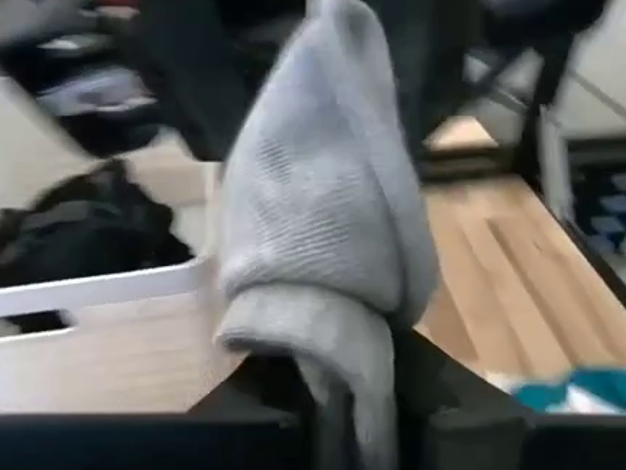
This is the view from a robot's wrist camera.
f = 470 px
[INFO] estimated depth of pixel (531,389): 44.3 cm.
[INFO] closest between pixel (182,391) and the grey garment located at (326,221): The grey garment located at (326,221).
[INFO] estimated depth of pixel (216,10): 12.8 cm.
[INFO] pixel (447,155) to the grey garment located at (326,221) straight line: 71.4 cm.
